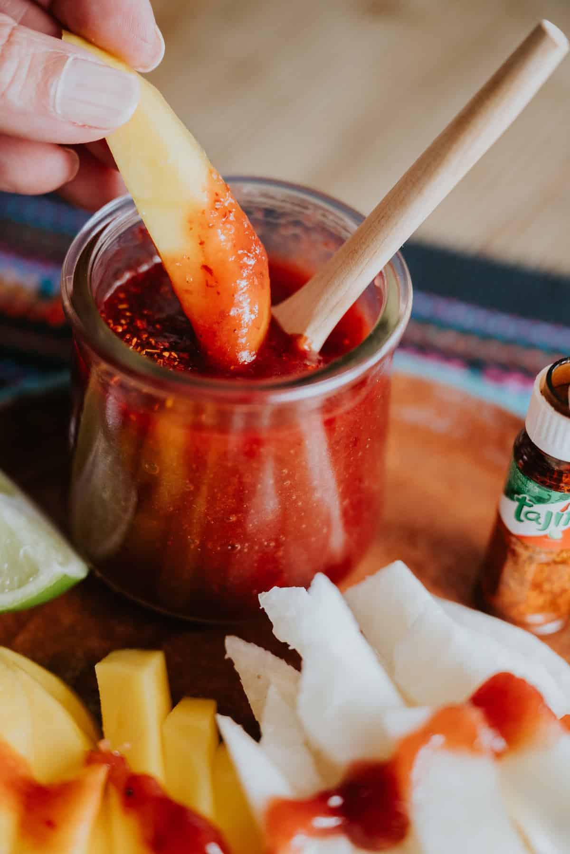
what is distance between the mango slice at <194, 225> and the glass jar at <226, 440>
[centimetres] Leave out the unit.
4.4
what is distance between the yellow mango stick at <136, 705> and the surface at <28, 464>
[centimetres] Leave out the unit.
9.1
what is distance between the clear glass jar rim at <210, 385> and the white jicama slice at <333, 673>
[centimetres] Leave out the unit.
6.2
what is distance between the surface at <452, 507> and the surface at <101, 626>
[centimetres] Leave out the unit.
9.3
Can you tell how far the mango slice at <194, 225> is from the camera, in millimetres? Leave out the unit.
270
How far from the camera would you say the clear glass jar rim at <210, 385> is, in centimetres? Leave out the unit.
25.9
